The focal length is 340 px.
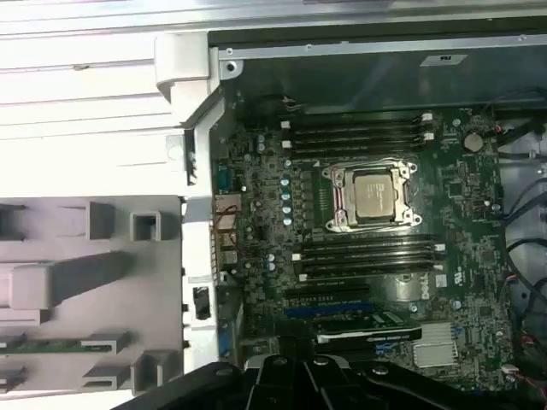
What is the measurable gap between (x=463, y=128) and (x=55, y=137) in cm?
45.0

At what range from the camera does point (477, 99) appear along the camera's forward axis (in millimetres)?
353

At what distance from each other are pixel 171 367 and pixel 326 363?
28.6 cm

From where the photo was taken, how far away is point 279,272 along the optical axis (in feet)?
1.167

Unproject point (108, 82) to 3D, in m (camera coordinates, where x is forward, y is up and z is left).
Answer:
(0.379, 0.144, 0.184)

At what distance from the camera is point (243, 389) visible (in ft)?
0.339

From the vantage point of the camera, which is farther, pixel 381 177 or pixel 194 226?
pixel 381 177

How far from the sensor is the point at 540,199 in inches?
14.24

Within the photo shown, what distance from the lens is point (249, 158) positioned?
0.359 m

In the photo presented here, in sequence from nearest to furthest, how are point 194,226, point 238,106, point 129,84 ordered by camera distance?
point 194,226 → point 238,106 → point 129,84

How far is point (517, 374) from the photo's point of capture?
35.7cm

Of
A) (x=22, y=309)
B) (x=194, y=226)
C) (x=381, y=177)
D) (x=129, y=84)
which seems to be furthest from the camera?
(x=129, y=84)

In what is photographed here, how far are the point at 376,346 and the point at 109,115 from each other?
380 millimetres

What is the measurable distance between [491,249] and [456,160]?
0.341 feet

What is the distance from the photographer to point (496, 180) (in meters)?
0.364

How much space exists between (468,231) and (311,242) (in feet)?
0.562

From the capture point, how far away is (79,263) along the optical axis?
0.905ft

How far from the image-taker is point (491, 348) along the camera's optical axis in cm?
35.8

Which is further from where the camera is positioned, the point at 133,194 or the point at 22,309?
the point at 133,194

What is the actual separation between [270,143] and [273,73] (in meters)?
0.115

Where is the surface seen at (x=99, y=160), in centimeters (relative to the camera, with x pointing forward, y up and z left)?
(37.5, 5.6, 19.2)

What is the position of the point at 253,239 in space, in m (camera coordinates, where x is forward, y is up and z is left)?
(0.356, -0.031, 0.020)

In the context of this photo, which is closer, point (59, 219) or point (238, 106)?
point (238, 106)
